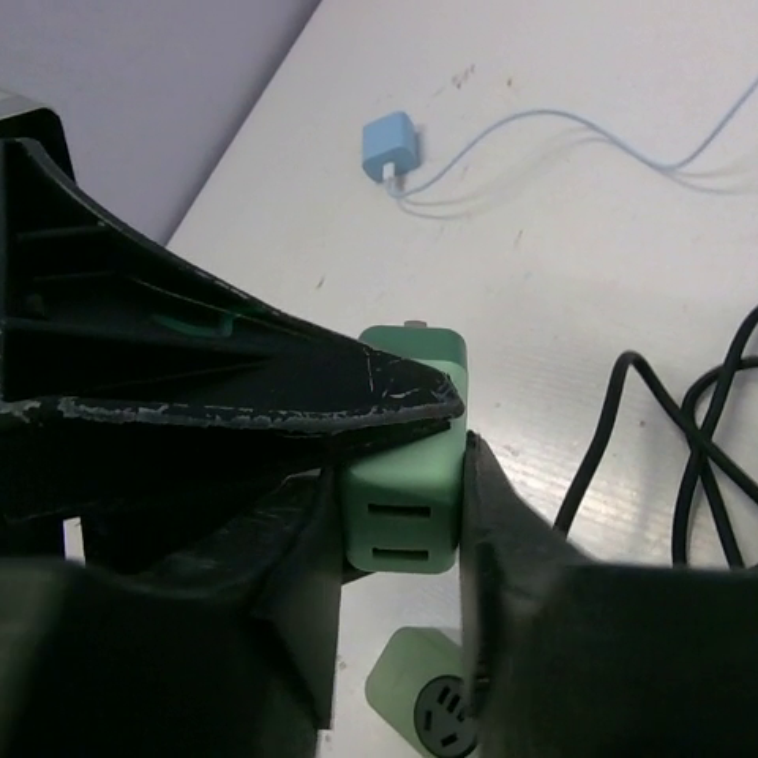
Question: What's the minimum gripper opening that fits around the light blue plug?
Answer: Best guess: 1.8 inches.

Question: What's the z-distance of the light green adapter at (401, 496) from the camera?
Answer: Around 4.7 inches.

